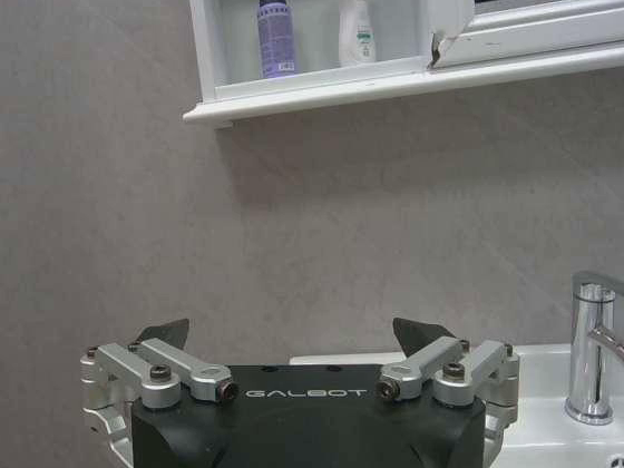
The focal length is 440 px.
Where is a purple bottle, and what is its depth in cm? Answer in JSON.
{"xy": [273, 13], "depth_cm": 55.9}
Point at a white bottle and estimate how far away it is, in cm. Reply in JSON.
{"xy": [358, 47], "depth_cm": 56.4}
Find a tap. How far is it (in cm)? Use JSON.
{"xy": [595, 290], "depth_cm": 51.7}
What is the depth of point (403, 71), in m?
0.50
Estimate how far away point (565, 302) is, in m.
0.61
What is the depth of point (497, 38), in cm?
45.4
